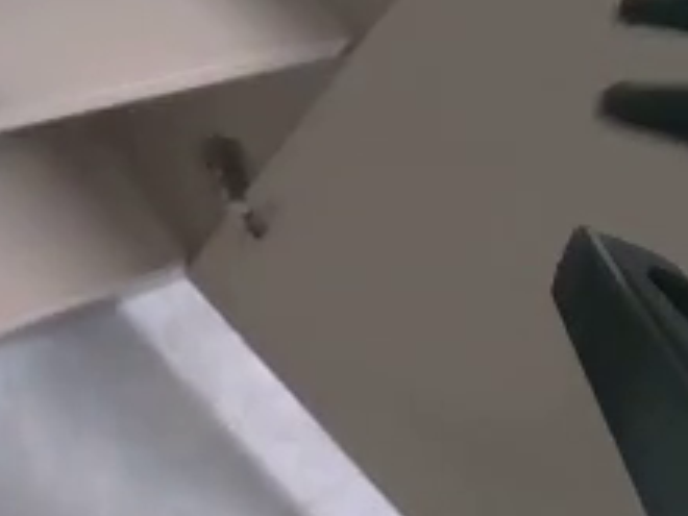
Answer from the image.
Operator: what's the real distance the point at (323, 367) to the point at (320, 179)
[1] 0.041 metres
[2] 0.085 metres
[3] 0.019 metres
[4] 0.178 metres
Robot: 4
Operator: How much further from the lens than the point at (386, 308) is the point at (142, 298)?
[1] 0.913 metres
[2] 0.433 metres
[3] 0.097 metres
[4] 0.206 metres
Robot: 4
Operator: Depth reading at the point at (323, 367)?
[1] 0.915 metres
[2] 0.474 metres
Robot: 1
Operator: What's the distance from my viewpoint to the point at (320, 179)?
[1] 0.835 metres
[2] 0.464 metres
Robot: 1
Operator: Give me the depth of the point at (336, 82).
[1] 0.236 metres
[2] 0.128 metres
[3] 0.433 metres
[4] 0.795 metres
Robot: 4
Operator: Estimate the true distance between the point at (142, 298) and the point at (558, 445).
[1] 0.449 metres
[2] 1.188 metres
[3] 0.730 metres
Robot: 1
